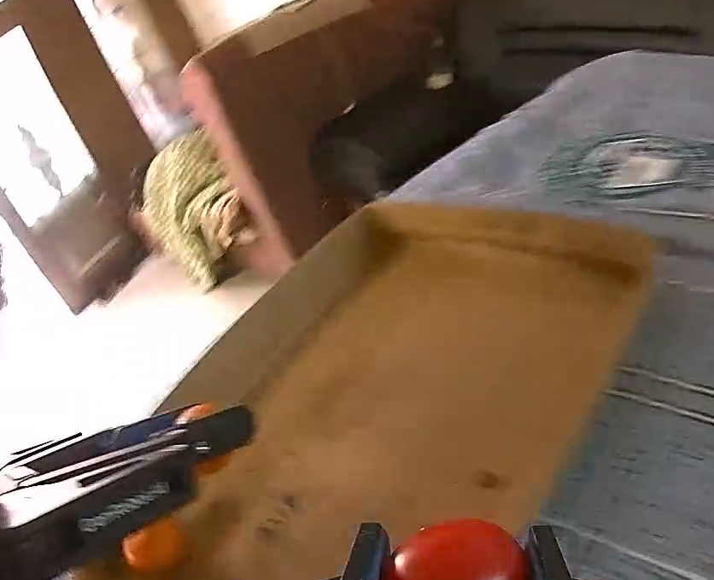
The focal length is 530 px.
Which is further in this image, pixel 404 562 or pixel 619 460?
pixel 619 460

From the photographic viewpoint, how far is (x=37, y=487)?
0.451 ft

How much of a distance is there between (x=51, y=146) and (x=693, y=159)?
332.4 centimetres

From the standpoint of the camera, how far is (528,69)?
139.4cm

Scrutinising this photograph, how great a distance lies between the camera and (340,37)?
58.02 inches

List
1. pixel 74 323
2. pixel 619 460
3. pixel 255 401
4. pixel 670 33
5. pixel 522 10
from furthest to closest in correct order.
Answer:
1. pixel 74 323
2. pixel 522 10
3. pixel 670 33
4. pixel 255 401
5. pixel 619 460

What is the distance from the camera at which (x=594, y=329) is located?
0.803ft

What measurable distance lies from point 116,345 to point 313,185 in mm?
1358

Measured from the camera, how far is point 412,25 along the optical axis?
1569 millimetres

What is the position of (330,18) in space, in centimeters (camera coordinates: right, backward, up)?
(-11.0, -144.7, 83.1)

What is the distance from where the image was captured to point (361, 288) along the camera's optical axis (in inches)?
13.92

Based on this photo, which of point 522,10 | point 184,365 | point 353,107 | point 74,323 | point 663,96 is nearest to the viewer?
point 663,96

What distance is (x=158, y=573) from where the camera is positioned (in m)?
0.231

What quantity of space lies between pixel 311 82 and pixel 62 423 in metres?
1.731

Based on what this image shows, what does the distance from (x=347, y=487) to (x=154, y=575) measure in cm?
11.8

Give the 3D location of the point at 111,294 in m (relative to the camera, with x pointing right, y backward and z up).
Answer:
(-1.469, -2.904, 0.039)

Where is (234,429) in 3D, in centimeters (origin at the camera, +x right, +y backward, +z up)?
(-5.5, -22.0, -5.8)

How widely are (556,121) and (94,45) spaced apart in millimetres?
3123

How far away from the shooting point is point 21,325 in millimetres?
3096

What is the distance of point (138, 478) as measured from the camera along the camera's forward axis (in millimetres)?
141

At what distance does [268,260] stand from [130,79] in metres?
2.073

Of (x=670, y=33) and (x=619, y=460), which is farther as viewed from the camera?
(x=670, y=33)

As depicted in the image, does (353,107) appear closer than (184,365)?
Yes
